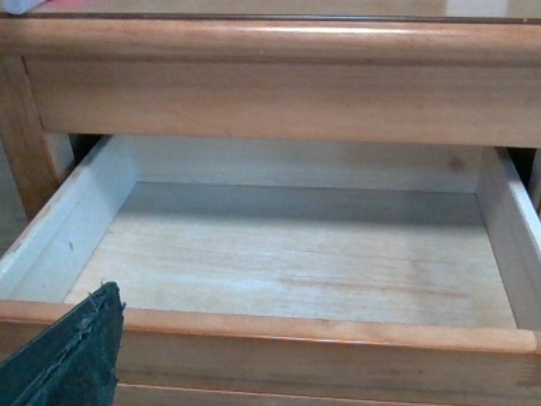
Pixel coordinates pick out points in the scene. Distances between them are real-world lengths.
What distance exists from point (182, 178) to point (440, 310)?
273mm

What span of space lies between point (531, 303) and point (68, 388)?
330mm

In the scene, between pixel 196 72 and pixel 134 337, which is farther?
pixel 196 72

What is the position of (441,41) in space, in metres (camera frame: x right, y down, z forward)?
(0.107, -0.101, 0.340)

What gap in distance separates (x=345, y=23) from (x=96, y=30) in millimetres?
163

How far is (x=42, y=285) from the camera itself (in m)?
0.391

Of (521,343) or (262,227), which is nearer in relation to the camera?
(521,343)

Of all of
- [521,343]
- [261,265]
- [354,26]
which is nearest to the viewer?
[521,343]

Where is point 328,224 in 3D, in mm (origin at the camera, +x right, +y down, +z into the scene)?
(51, 18, 485)

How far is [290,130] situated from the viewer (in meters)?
0.400

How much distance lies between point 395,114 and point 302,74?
2.78 inches

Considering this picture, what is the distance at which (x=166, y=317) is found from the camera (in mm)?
265

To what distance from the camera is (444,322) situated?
387 mm

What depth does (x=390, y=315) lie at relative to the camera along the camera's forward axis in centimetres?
39.5

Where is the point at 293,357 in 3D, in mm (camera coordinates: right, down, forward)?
(11, 69, 257)

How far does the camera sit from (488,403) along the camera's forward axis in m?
0.260

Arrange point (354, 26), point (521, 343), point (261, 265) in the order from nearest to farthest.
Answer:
point (521, 343) < point (354, 26) < point (261, 265)

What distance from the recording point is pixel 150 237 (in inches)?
19.02

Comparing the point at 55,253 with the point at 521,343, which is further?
the point at 55,253

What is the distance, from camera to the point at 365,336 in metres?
0.249

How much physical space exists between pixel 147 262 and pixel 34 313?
0.594 feet

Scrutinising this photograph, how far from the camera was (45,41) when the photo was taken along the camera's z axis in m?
0.374

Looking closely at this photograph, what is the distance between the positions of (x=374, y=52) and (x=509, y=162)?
0.158m
